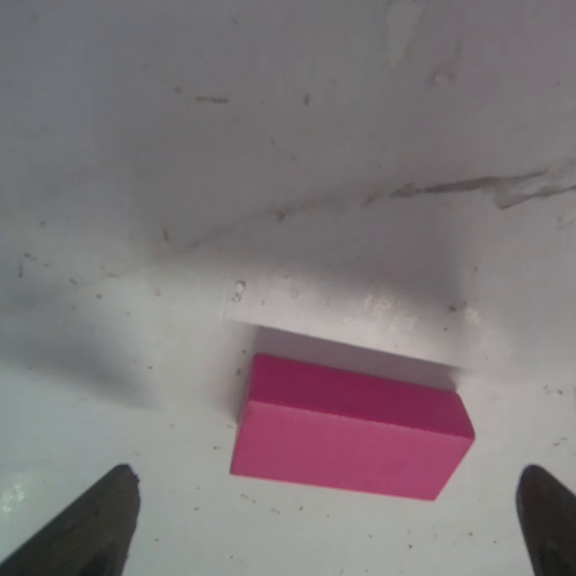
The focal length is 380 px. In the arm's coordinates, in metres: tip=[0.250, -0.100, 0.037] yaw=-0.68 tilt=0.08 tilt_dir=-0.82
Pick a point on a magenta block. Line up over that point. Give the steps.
Magenta block: at (346, 437)
Going straight down, the gripper lands at: (331, 463)
Gap right in the picture ≈ 0.004 m
Gap up in the picture ≈ 0.009 m
Picture right, in the arm's axes = (cos(yaw), sin(yaw)) = (cos(-0.68), sin(-0.68)) = (0.778, -0.629)
Picture up, in the arm's axes = (-sin(yaw), cos(yaw)) = (0.629, 0.778)
Move = gap right · picture right + gap up · picture up = 0.004 · (0.778, -0.629) + 0.009 · (0.629, 0.778) = (0.009, 0.004) m
Goal = tip + move = (0.250, -0.100) + (0.009, 0.004) = (0.259, -0.096) m
Length of the move = √(0.009² + 0.004²) = 0.010 m
Already lined up (within 0.02 m)? 0.010 < 0.02, so yes
